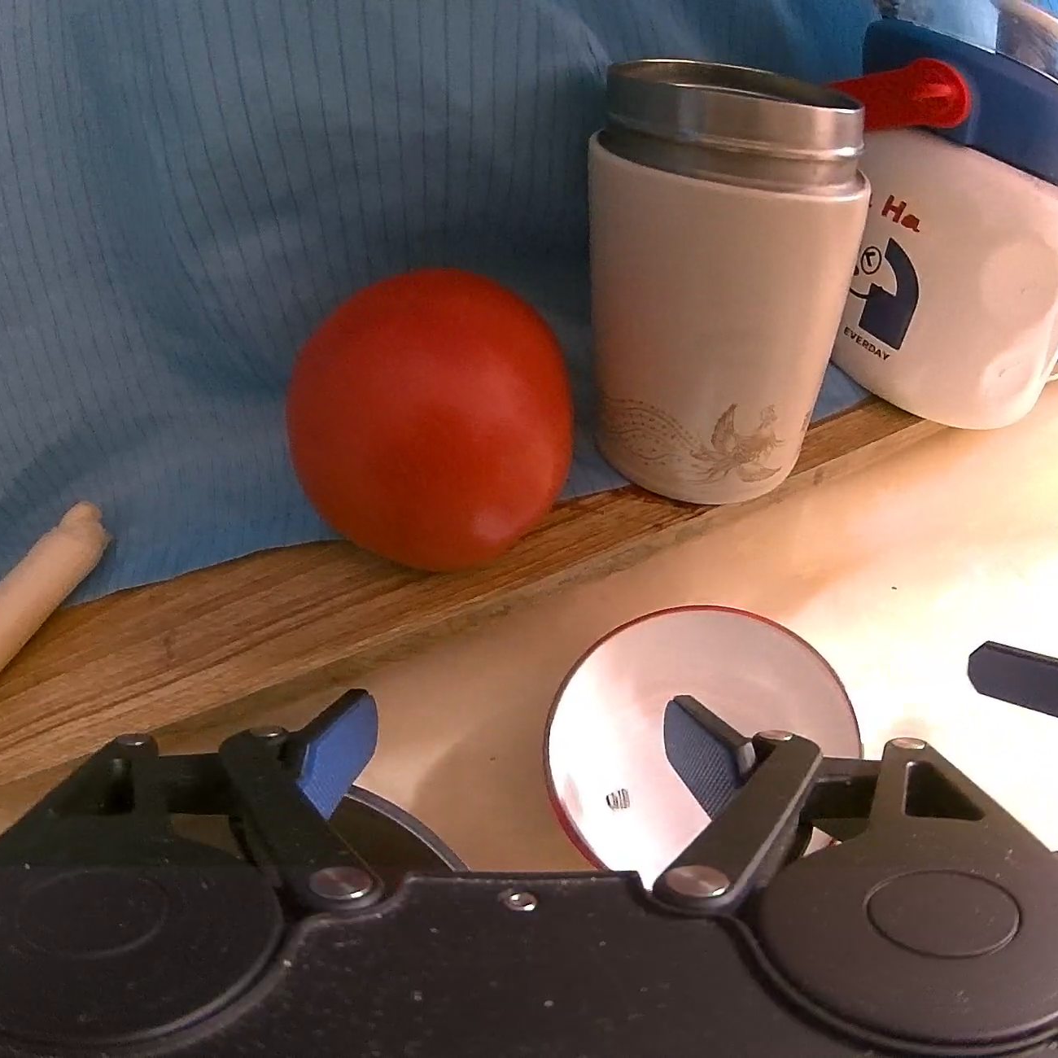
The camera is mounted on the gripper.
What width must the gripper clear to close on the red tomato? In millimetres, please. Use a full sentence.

The width across the red tomato works out to 67 millimeters.

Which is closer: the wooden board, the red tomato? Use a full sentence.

Checking the wooden board against the red tomato, the one with less depth is the red tomato.

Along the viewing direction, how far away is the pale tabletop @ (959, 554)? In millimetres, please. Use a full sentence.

The pale tabletop has a depth from the camera of 222 millimeters.

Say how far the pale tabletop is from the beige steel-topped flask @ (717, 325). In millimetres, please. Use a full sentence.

Taking depth into account, the pale tabletop and the beige steel-topped flask are 188 millimeters apart.

